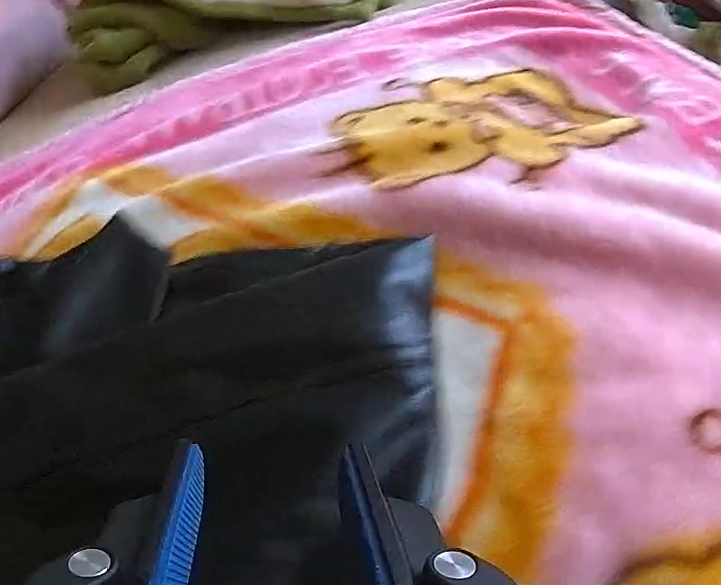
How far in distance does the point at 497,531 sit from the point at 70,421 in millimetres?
162

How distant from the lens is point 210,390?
185 millimetres

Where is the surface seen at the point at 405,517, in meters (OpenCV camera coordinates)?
(0.009, 0.040, 0.093)

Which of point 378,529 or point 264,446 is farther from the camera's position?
point 264,446

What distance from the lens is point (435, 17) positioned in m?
0.577

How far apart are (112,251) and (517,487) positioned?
0.239m

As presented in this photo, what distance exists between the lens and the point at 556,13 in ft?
1.676

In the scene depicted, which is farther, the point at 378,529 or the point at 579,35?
the point at 579,35

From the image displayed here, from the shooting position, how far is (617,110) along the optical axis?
357 mm

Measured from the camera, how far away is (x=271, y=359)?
0.628 ft

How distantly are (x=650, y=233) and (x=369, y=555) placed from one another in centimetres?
23.3

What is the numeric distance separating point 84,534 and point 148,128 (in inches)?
16.85

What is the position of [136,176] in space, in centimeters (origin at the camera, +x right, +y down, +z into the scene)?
(-18.2, -9.8, 42.2)

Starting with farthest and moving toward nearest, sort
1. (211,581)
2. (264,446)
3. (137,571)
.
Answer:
1. (264,446)
2. (211,581)
3. (137,571)

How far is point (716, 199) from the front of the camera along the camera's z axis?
0.855 feet

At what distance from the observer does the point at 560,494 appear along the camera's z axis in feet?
0.571

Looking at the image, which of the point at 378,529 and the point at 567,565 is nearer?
the point at 378,529

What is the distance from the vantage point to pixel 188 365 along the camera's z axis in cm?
19.3

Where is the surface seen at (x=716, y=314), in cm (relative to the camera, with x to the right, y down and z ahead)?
(16.0, 0.7, 20.9)

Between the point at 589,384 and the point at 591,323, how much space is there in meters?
0.032

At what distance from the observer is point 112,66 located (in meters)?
0.701

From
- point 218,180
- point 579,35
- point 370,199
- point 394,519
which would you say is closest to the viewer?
point 394,519

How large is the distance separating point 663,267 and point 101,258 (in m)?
0.291
